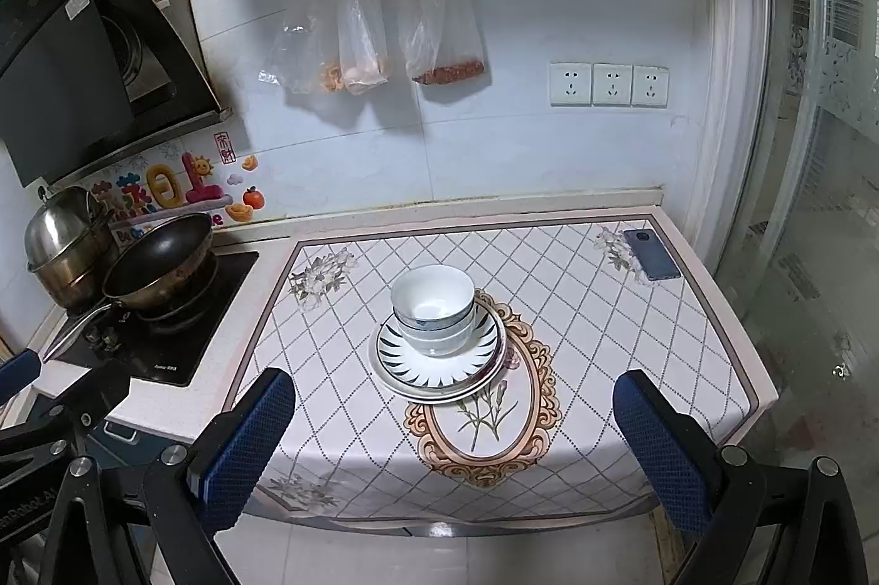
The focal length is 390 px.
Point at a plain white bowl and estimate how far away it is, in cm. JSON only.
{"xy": [432, 298], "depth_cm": 57.2}
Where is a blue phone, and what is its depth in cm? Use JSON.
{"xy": [648, 249], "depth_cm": 72.4}
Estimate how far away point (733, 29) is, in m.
0.461
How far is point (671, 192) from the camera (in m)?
0.826
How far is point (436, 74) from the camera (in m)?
0.655
